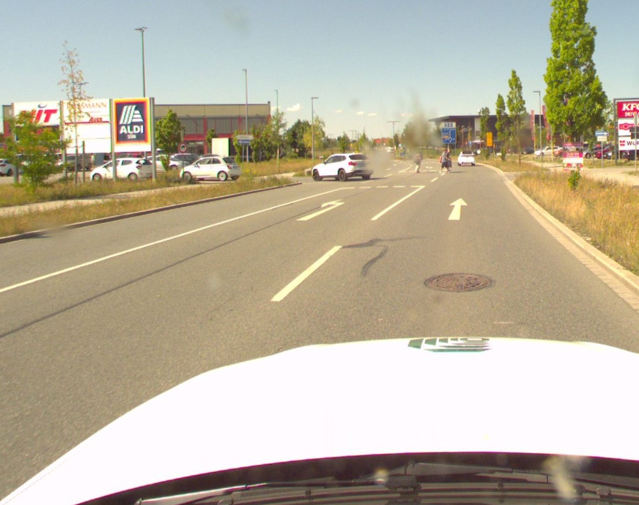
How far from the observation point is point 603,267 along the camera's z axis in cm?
575

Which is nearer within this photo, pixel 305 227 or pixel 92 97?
pixel 305 227

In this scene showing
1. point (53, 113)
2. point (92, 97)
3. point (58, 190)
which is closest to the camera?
point (58, 190)

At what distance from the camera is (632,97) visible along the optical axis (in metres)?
27.6

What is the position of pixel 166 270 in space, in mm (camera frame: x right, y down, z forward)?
(-1901, 170, 7469)

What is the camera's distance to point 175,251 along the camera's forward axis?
357 inches

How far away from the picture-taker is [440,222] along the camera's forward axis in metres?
10.4

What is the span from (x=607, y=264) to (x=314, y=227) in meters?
6.30

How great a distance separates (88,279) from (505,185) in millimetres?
16406

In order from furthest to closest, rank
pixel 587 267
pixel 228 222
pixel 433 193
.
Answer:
pixel 433 193, pixel 228 222, pixel 587 267

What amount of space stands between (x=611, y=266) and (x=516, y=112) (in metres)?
30.2

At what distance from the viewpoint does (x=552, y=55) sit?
13.4m

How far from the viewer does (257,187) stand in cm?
2374

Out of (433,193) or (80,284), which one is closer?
(80,284)

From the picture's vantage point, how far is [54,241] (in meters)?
11.7

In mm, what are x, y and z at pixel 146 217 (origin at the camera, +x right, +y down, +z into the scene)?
(-4499, -1039, 15237)

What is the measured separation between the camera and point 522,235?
27.0 feet

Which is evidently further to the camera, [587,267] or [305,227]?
[305,227]

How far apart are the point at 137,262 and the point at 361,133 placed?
2709 inches

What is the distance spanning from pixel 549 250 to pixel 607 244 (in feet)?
2.76

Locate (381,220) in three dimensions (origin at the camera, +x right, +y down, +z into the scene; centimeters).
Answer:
(138, -66, 1103)

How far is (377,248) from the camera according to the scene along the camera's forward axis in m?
7.90

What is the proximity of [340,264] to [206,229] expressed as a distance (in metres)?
5.32
